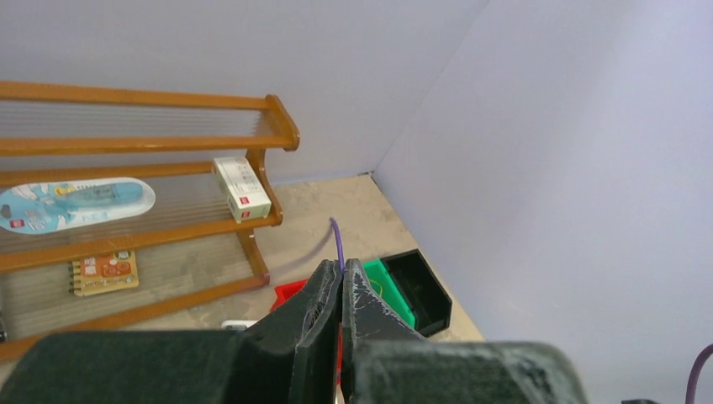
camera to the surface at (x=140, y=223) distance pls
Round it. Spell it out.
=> Forty-nine centimetres
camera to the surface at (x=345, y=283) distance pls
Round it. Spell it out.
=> Eleven centimetres
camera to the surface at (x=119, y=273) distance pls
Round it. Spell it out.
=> Fifty-six centimetres
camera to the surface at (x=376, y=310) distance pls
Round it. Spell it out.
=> Nine centimetres
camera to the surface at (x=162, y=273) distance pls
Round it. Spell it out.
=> Sixty-two centimetres
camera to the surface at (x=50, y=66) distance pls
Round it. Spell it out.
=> Forty-four centimetres
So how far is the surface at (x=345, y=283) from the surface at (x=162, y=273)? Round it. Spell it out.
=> Sixty-one centimetres
